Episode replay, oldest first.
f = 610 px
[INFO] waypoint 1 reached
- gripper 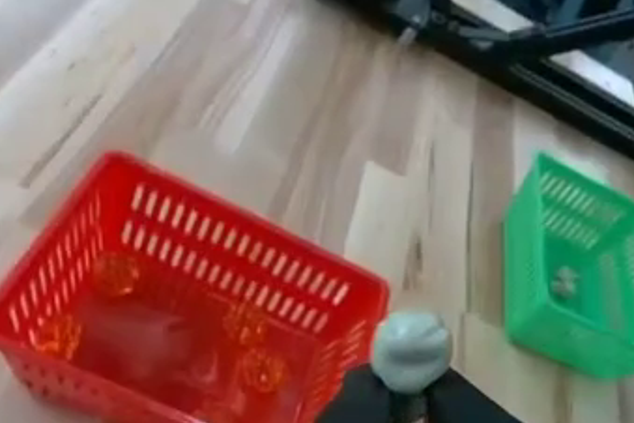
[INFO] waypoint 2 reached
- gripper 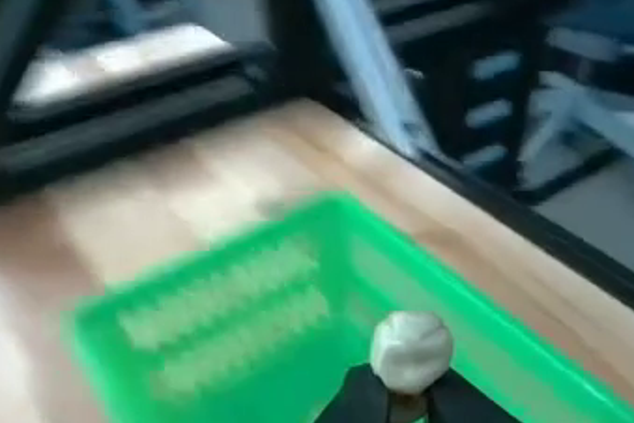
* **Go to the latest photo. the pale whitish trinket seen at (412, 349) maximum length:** 2 centimeters
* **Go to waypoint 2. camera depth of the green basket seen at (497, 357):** 19 centimeters
